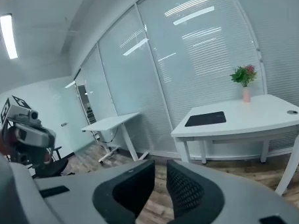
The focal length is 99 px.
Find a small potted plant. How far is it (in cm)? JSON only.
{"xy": [244, 79], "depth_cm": 62.0}
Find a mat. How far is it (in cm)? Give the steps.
Pixel: (206, 119)
Edges: (187, 122), (225, 116)
Span in the image = sqrt((225 - 187)^2 + (122 - 116)^2) = 38 px
Real span ≈ 26.8 cm
Distance = focal length * real span / span in the image = 99 * 26.8 / 38 = 69.8 cm
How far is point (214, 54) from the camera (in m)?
0.851
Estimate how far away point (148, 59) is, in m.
1.209
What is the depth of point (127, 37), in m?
1.247
